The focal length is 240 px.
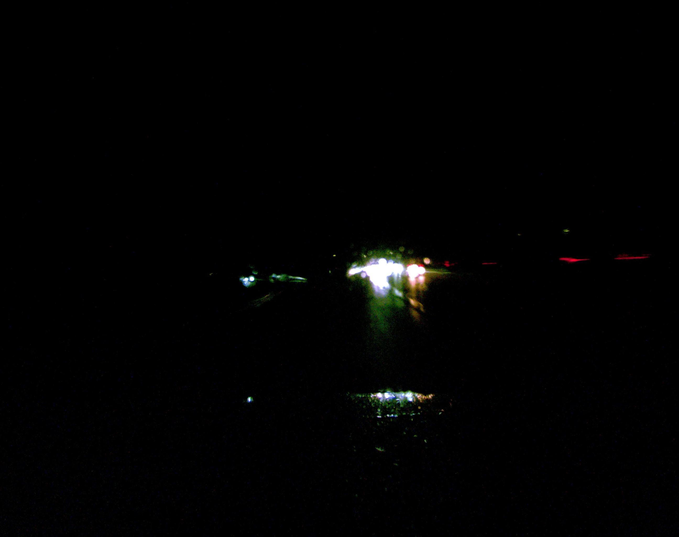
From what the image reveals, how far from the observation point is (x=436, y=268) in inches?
1854

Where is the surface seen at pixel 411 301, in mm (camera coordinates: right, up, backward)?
(3239, -1391, -10981)

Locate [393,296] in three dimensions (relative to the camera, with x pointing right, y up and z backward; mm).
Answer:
(2848, -1402, -12992)

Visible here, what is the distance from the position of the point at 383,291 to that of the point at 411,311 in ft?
23.5

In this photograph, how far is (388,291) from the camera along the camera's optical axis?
15.0 metres

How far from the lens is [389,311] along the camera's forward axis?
8.91 meters

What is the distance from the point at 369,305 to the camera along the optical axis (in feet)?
34.3

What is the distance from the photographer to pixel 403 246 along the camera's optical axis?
2.95 metres

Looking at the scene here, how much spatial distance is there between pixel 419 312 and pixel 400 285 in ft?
39.3

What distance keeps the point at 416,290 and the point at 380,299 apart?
4137mm

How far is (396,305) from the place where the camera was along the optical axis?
10.1m

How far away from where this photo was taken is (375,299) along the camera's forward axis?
40.3ft

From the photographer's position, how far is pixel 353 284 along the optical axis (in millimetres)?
24129

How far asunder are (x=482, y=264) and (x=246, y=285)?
34.7 m

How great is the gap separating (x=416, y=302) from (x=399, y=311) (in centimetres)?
232

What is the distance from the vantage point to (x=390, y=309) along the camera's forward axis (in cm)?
927

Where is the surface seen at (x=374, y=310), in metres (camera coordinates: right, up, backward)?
(1.32, -1.52, -9.24)
